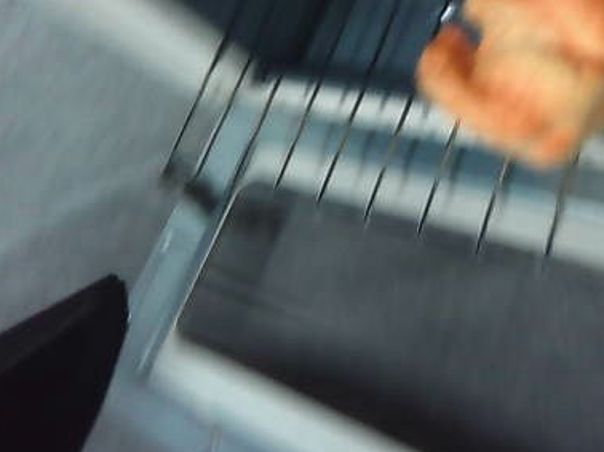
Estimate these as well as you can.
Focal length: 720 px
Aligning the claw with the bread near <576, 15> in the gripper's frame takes 5.1 centimeters right and 2.8 centimeters up.
